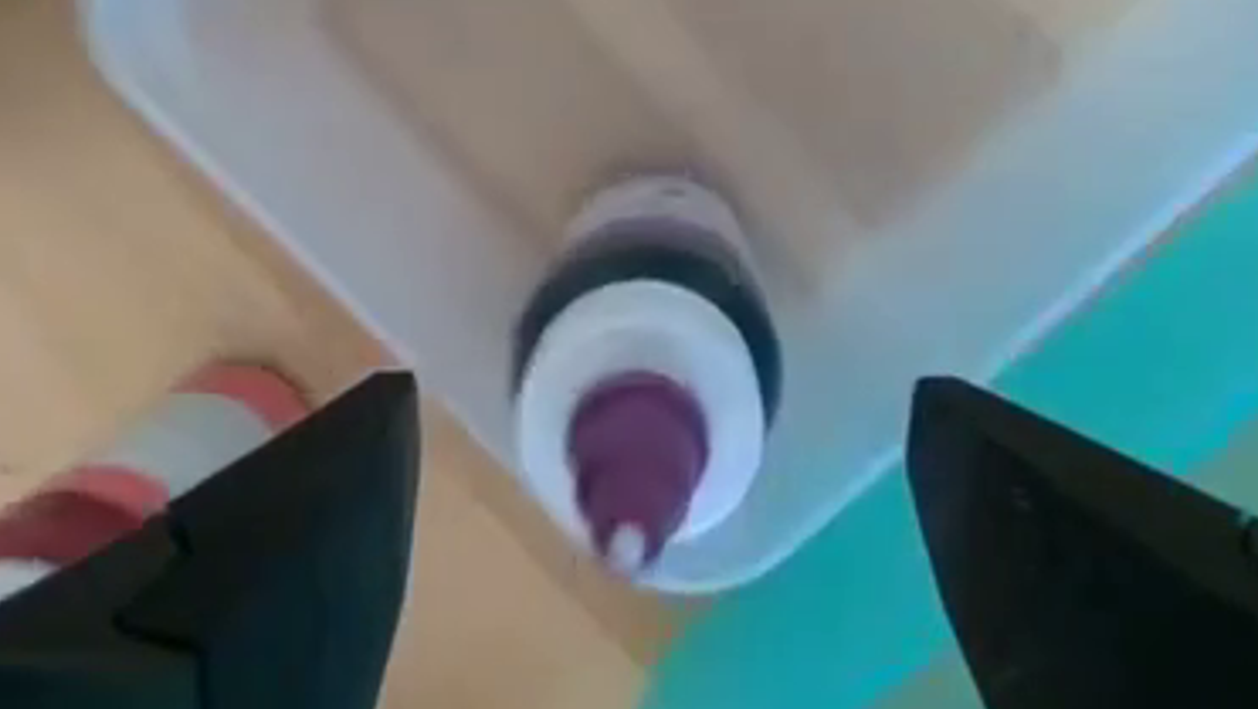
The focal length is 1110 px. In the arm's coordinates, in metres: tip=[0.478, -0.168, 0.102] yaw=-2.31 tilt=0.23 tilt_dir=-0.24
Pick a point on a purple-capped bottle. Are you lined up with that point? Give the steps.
Purple-capped bottle: at (645, 408)
Where the gripper would land: (678, 413)
Gap right in the picture: about -0.003 m
Gap up in the picture: about 0.000 m
Picture right, in the arm's axes = (cos(yaw), sin(yaw)) = (cos(-2.31), sin(-2.31)) = (-0.674, -0.739)
Picture up, in the arm's axes = (-sin(yaw), cos(yaw)) = (0.739, -0.674)
Move = gap right * picture right + gap up * picture up = -0.003 * (-0.674, -0.739) + 0.000 * (0.739, -0.674) = (0.002, 0.002) m
New position = tip + move = (0.478, -0.168) + (0.002, 0.002) = (0.480, -0.166) m
Distance to move = sqrt(0.002^2 + 0.002^2) = 0.003 m
Lined up (within 0.02 m)? 0.003 < 0.02, so yes
